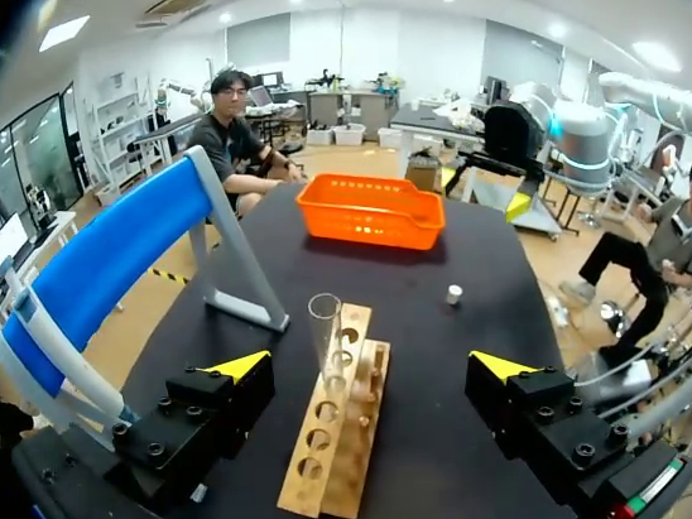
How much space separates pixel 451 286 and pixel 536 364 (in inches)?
7.83

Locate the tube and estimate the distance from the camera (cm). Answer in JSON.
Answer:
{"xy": [325, 336], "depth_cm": 18.1}

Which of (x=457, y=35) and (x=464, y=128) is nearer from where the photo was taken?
(x=464, y=128)

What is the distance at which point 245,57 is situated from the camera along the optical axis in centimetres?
429.7

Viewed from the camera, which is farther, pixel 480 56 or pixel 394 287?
pixel 480 56

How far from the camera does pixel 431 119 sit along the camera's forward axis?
5.638ft

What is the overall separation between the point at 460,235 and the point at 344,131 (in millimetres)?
3231

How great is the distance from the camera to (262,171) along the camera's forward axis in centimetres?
143.5

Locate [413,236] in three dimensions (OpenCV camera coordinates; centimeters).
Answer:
(13.2, -4.4, 51.2)

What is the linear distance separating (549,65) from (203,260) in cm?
612.1

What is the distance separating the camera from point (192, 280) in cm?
47.2

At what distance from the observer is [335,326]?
0.177 metres

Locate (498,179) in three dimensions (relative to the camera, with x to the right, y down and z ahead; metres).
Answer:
(1.840, -0.980, 2.794)

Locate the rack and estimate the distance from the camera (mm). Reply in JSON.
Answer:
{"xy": [334, 432], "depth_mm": 205}

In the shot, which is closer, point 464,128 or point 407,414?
point 407,414

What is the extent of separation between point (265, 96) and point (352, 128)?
4.900ft

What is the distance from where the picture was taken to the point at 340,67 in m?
4.130

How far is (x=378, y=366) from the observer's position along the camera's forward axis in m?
0.314

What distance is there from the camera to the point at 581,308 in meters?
1.263
